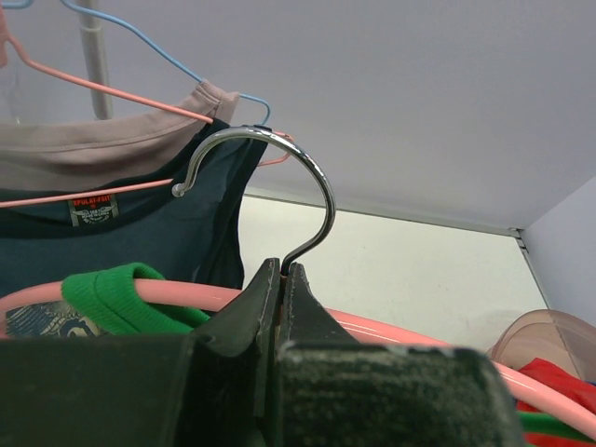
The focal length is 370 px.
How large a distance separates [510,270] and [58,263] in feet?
2.994

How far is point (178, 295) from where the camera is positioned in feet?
0.502

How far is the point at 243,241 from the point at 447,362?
697 mm

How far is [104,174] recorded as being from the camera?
1.167 ft

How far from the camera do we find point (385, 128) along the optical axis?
2.290 feet

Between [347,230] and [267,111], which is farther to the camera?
[347,230]

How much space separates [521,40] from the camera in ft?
1.850

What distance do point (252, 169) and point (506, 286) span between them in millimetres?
741

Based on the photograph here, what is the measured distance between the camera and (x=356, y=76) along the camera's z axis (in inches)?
24.05

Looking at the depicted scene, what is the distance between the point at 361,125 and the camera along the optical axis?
0.691 metres

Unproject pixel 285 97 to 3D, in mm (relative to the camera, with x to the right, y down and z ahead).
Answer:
(-19, -229, 641)

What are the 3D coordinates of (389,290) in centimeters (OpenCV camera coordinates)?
(19.0, 12.6, 74.3)

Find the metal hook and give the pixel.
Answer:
[299, 154]

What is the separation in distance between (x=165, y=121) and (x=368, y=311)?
0.511 metres

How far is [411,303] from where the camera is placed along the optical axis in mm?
738

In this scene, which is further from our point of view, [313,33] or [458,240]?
[458,240]

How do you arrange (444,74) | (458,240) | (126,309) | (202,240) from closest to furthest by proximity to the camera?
(126,309) → (202,240) → (444,74) → (458,240)

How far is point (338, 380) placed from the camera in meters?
0.031
